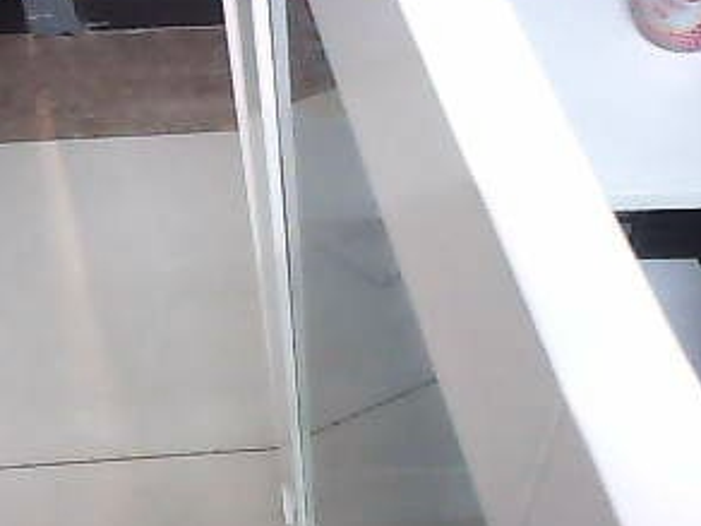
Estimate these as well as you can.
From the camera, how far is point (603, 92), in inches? About 27.5 inches from the camera.
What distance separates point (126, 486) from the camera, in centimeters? I'd say 106.7 centimeters.
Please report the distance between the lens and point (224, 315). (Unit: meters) Approximately 1.173 meters.
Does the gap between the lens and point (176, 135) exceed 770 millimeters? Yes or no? yes
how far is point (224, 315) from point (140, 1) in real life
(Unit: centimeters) The distance is about 46.0 centimeters.
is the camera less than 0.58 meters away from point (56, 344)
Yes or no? no
